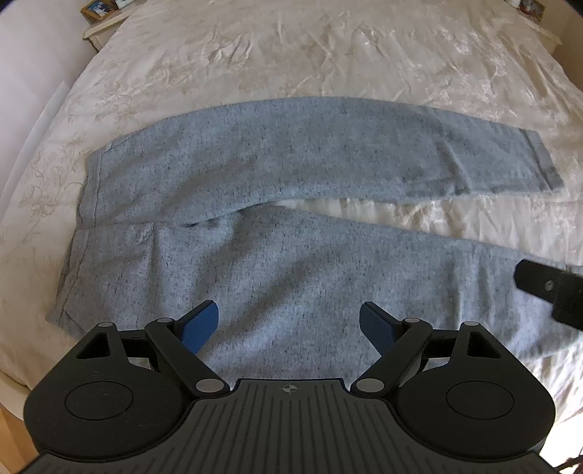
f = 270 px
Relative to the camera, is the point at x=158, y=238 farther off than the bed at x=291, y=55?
no
